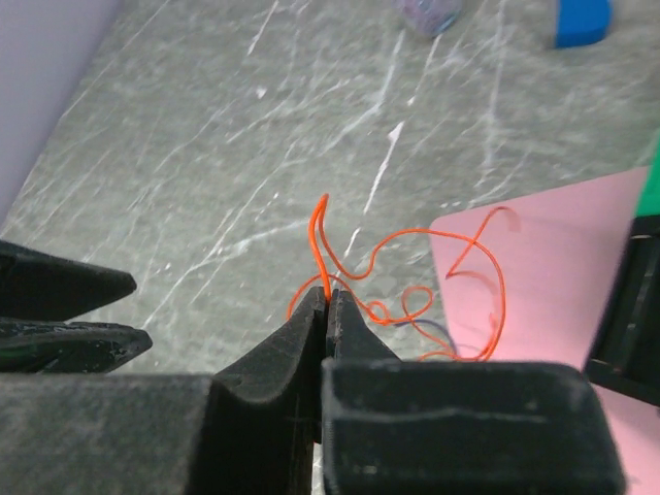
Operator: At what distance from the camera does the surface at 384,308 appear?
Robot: The distance from the camera to the surface at 384,308 is 15.2 inches.
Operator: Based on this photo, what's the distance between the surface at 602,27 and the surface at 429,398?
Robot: In the real scene, the surface at 602,27 and the surface at 429,398 are separated by 17.6 inches, point to point.
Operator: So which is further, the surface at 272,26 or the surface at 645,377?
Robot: In terms of distance to the camera, between the surface at 272,26 and the surface at 645,377 the larger belongs to the surface at 272,26.
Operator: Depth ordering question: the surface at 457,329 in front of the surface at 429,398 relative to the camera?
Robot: no
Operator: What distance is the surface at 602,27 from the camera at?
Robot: The surface at 602,27 is at a depth of 14.3 inches.
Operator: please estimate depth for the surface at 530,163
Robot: The surface at 530,163 is at a depth of 14.7 inches.
